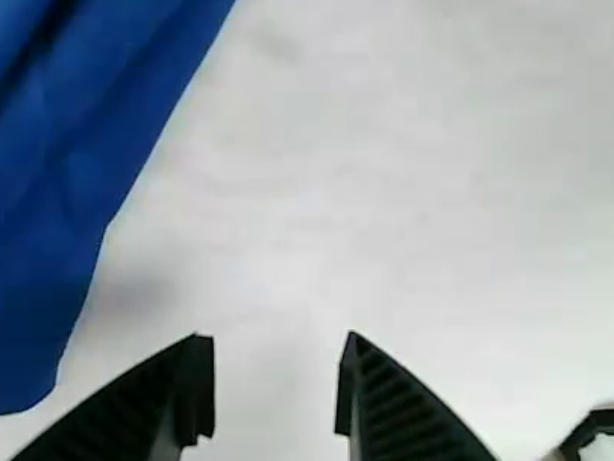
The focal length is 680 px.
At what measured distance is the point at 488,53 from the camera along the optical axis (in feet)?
0.502

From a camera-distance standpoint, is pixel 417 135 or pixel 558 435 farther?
pixel 558 435

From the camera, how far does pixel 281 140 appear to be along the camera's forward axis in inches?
5.94

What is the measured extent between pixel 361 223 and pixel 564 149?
0.051 m

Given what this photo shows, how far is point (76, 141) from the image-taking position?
0.137 m

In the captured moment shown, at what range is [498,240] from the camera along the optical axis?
0.594 feet

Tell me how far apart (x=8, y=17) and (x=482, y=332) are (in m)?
0.146

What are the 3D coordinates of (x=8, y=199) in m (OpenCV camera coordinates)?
(-0.061, -0.006, 0.136)

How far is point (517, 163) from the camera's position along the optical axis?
0.170 meters

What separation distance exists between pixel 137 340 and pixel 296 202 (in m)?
0.054

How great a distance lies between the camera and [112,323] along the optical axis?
0.165 m

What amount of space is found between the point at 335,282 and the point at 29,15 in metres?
0.095

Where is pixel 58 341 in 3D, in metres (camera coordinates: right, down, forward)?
(-0.061, 0.027, 0.162)

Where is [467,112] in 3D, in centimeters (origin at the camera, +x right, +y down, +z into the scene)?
(3.6, -2.6, 15.9)

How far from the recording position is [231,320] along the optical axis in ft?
0.569

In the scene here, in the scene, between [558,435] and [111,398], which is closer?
[111,398]

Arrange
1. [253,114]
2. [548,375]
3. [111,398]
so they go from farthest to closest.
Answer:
1. [548,375]
2. [253,114]
3. [111,398]

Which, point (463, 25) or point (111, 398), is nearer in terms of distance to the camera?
point (111, 398)

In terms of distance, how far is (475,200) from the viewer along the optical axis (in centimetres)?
17.3

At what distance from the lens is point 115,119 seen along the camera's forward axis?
137mm

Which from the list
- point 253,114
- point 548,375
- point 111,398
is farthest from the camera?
point 548,375

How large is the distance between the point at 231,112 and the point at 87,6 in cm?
3.6

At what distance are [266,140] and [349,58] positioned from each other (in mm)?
24
